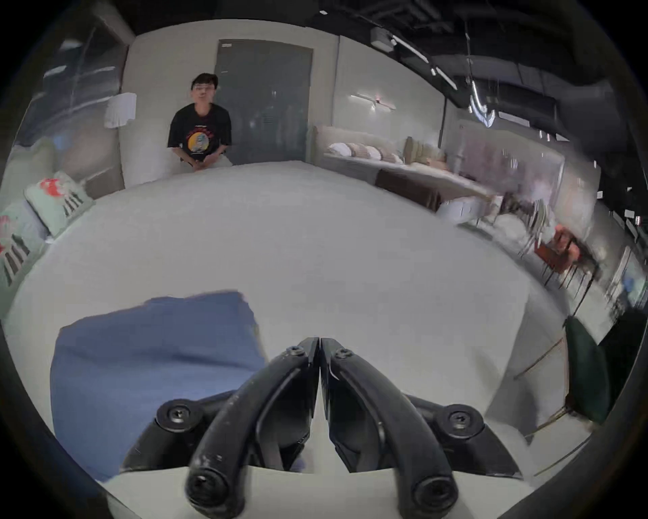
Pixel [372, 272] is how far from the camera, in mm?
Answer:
Somewhere near 266 millimeters.
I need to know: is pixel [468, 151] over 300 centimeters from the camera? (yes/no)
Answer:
Yes
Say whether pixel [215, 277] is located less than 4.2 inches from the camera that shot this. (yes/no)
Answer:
No
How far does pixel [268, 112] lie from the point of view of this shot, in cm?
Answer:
The depth is 216.4 centimeters.
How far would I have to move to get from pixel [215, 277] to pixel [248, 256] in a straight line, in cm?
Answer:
Approximately 6.1 centimeters.
